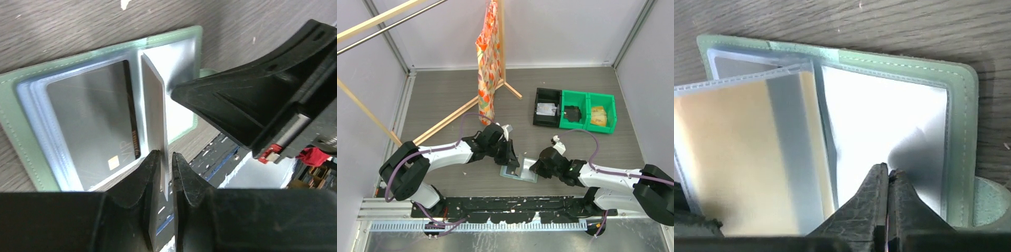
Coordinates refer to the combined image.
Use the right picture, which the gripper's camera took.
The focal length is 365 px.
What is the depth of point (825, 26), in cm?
14.8
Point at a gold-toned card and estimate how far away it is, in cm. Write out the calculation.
Pixel: (739, 154)
Endpoints: (679, 171), (823, 145)
Size in the image = sqrt((823 - 679)^2 + (171 - 145)^2) = 146 px
True size: about 5.9 cm
Distance from the camera = focal length * true size / size in the image = 365 * 5.9 / 146 = 14.8 cm
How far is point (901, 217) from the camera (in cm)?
9.1
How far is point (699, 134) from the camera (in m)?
0.131
